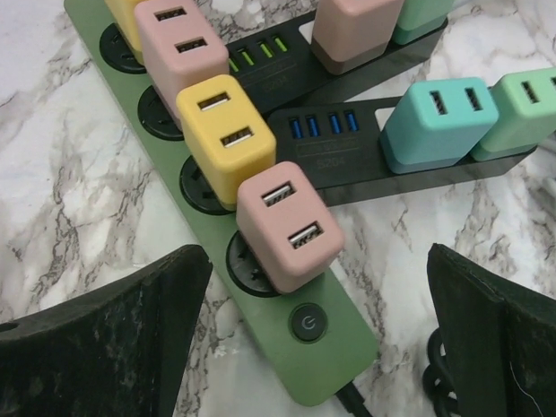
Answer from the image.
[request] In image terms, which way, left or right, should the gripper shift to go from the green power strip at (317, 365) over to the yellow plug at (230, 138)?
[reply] left
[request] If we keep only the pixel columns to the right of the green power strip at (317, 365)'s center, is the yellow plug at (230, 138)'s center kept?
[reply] no
